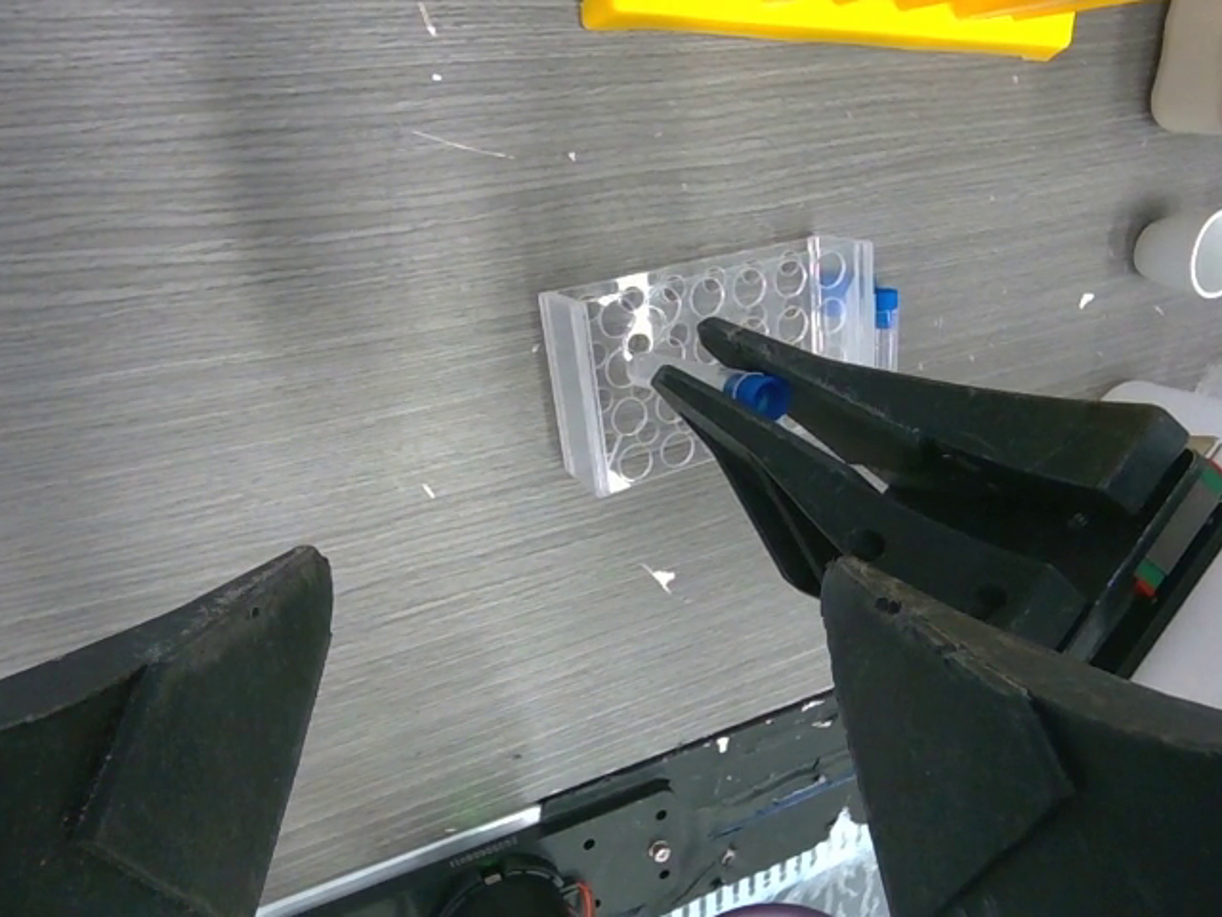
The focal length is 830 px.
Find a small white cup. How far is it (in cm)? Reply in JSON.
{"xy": [1192, 249], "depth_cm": 41.1}
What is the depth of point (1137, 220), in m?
0.440
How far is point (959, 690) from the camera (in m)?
0.093
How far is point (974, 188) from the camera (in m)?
0.388
